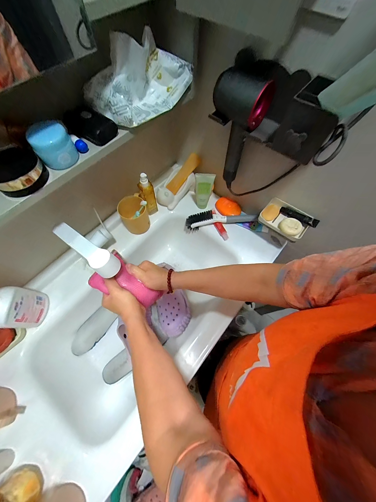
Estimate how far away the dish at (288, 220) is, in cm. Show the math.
Opposite edges: (269, 202), (315, 228)
Actual span parallel to the image plane ≈ 14.7 cm
Span in pixels = √((315 - 269)² + (228 - 202)²) = 53 px
Focal length ≈ 190 px
Distance from the camera = focal length · actual span / span in pixels = 190 · 14.7 / 53 = 52.7 cm
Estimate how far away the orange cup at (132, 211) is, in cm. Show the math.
Opposite edges: (134, 195), (134, 234)
Actual span parallel to the image plane ≈ 12.6 cm
Span in pixels = 234 - 195 = 39 px
Distance from the camera = focal length · actual span / span in pixels = 190 · 12.6 / 39 = 61.4 cm
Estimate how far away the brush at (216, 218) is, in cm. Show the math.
Opposite edges: (185, 225), (257, 215)
Actual span parallel to the image plane ≈ 24.4 cm
Span in pixels = √((257 - 185)² + (225 - 215)²) = 73 px
Distance from the camera = focal length · actual span / span in pixels = 190 · 24.4 / 73 = 63.5 cm
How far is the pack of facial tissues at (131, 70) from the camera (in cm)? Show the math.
Opposite edges: (151, 29), (86, 101)
Actual span parallel to the image plane ≈ 18.1 cm
Span in pixels = √((151 - 86)² + (101 - 29)²) = 97 px
Distance from the camera = focal length · actual span / span in pixels = 190 · 18.1 / 97 = 35.5 cm
